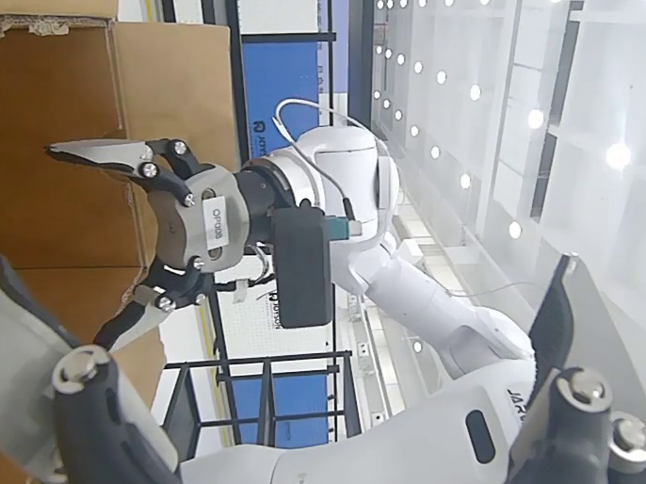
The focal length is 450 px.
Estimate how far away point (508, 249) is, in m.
5.85
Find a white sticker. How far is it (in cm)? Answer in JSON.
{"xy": [214, 206], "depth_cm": 30.8}
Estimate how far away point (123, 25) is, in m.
0.35
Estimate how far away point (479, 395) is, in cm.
54.9
